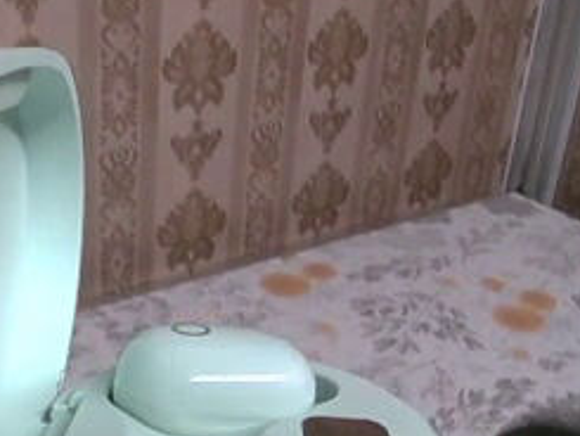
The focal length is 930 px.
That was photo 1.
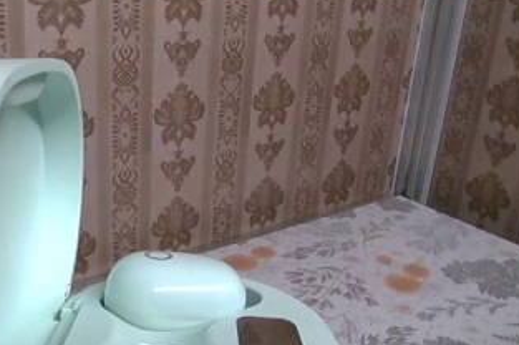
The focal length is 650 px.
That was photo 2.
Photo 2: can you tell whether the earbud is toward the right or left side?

Left.

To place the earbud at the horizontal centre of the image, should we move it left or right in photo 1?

Right.

